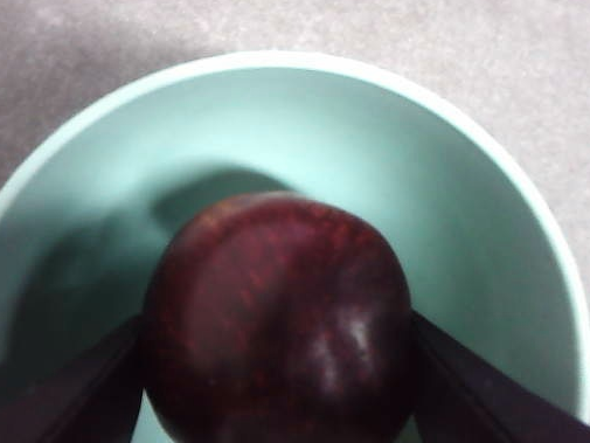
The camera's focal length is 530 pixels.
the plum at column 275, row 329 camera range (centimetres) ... 9.4
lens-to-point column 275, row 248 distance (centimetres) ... 9.9
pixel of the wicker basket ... wicker basket not visible
